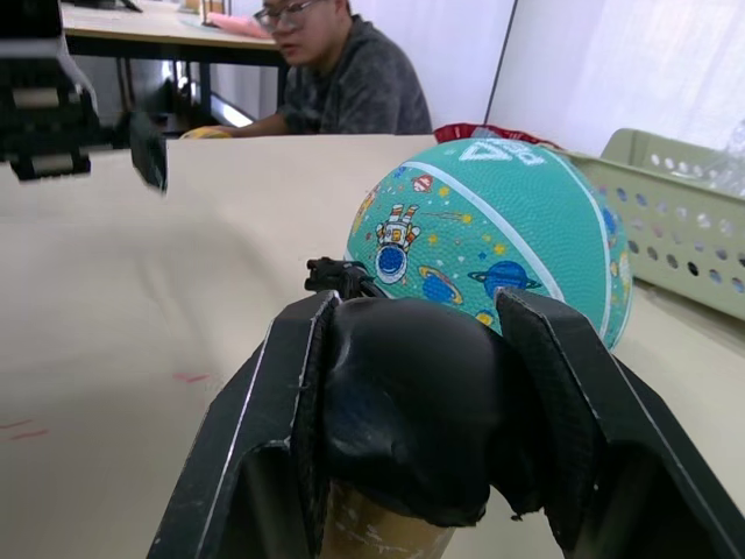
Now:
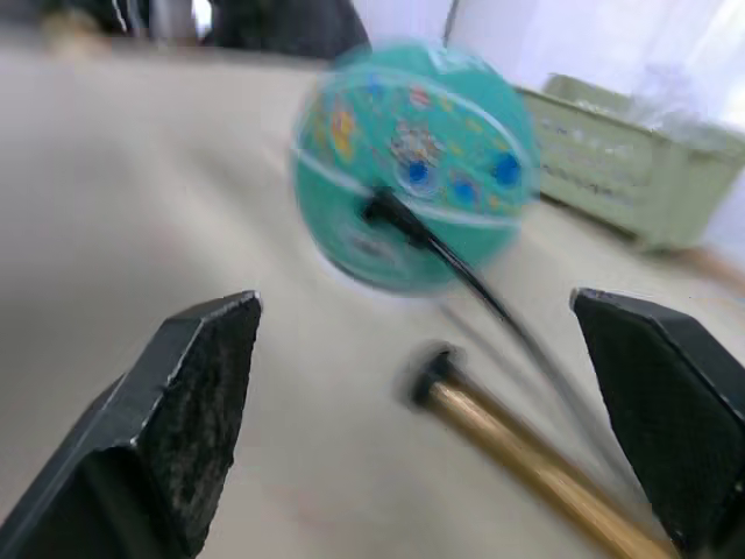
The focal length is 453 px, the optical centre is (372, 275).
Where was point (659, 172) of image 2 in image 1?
out of view
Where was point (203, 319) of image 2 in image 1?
on the gripper
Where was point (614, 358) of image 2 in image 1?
on the gripper
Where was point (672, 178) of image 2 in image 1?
out of view
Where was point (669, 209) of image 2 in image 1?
out of view
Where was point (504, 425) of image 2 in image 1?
out of view
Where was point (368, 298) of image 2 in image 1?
hidden
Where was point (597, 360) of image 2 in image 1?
on the gripper
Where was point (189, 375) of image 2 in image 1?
on the gripper
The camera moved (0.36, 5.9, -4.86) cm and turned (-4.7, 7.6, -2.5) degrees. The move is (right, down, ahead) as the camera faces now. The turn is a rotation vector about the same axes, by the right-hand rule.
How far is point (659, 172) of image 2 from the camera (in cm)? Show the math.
In image 1: out of view, so can't triangulate
Depth ≈ 46.2 cm
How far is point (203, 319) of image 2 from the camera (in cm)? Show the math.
In image 1: it moves with the camera, so can't triangulate
Depth ≈ 7.2 cm
